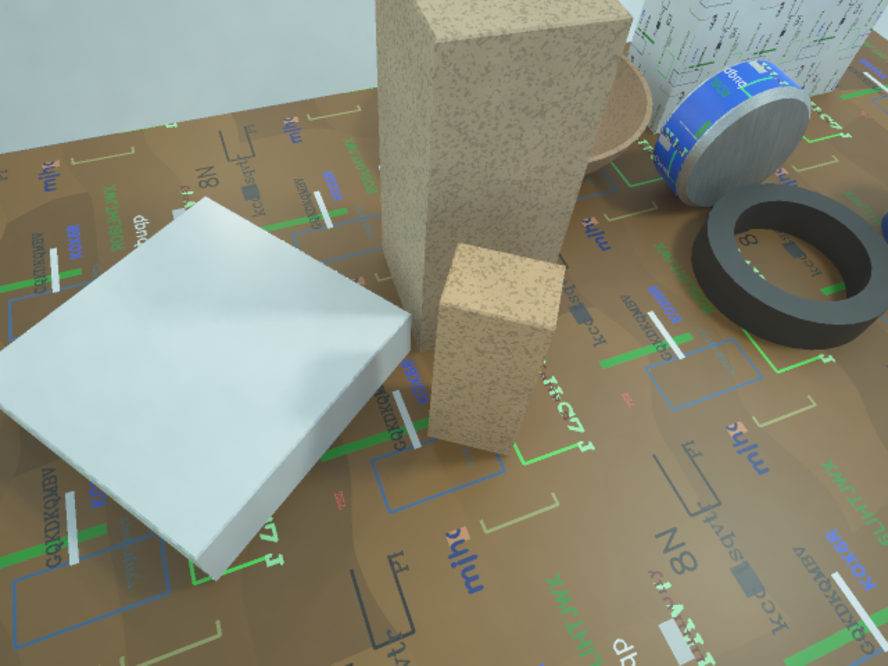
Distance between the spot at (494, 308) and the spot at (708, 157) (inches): 8.4
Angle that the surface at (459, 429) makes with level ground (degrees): 90
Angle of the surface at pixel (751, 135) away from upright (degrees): 0
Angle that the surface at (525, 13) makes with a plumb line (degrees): 90
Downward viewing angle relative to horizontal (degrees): 55
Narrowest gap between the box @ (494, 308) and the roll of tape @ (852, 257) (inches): 5.3
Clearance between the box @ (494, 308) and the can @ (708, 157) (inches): 6.5
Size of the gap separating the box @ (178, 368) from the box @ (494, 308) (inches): 1.0
